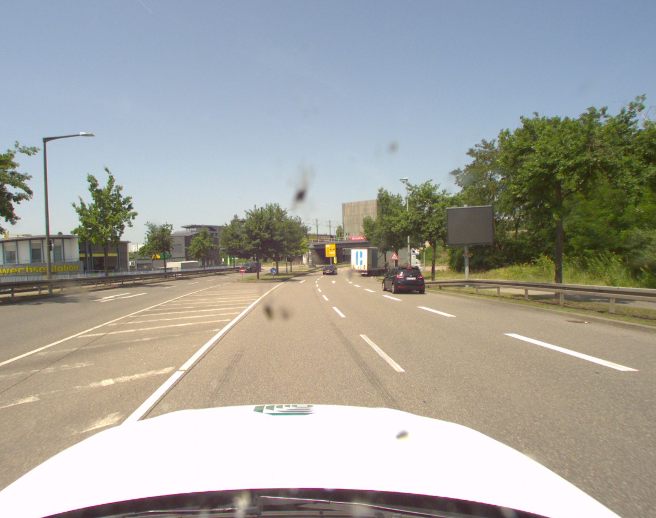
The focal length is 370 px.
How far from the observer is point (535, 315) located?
12.3 m

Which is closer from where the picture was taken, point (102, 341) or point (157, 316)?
point (102, 341)

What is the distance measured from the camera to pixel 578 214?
81.9 feet

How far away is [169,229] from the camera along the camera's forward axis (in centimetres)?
3660

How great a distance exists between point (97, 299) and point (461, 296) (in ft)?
59.1

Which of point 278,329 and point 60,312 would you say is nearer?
point 278,329

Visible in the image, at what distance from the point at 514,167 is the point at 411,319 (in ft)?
25.7

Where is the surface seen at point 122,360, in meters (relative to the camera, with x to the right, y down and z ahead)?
(-3.45, 1.67, 5.65)

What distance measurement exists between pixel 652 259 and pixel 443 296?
7.88m

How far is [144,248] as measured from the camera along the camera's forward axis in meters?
35.5

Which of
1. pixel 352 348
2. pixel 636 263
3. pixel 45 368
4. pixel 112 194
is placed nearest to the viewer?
pixel 45 368

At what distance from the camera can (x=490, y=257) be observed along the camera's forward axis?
39.9m

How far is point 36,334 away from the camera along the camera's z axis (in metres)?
7.68

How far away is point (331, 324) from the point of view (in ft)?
32.9

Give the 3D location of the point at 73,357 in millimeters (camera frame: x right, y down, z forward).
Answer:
(-4462, 1710, 5795)

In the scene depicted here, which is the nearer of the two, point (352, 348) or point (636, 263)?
point (352, 348)

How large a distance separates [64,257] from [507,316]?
44.9m

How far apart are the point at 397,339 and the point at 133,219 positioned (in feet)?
77.1

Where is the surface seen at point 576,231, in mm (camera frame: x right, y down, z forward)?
(16094, -1763, 26754)

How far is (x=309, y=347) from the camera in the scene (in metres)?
6.98

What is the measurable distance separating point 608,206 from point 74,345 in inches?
1177

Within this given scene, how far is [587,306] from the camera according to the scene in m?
13.0

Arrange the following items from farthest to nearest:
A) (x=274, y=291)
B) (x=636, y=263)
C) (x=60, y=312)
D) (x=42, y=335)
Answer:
1. (x=274, y=291)
2. (x=636, y=263)
3. (x=60, y=312)
4. (x=42, y=335)
